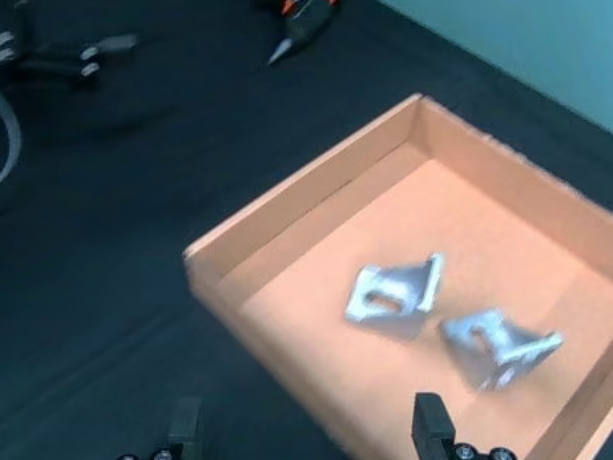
How far from the camera would you say the spot at (29, 53) is? A rough figure will do. -> 261 millimeters
Estimate depth: the spot at (579, 450). A rough figure will do. -> 232 millimeters
depth of the spot at (416, 376)
A rough figure will do. -> 282 millimeters
Which sits in front relative to the camera, the spot at (355, 79) or the spot at (40, 81)? -> the spot at (40, 81)
How far does the camera sit from the spot at (36, 44)? A rough figure will do. -> 265 millimeters
Where along the depth axis is the spot at (226, 435), counting from the camera? A rough figure will do. -> 255 millimeters
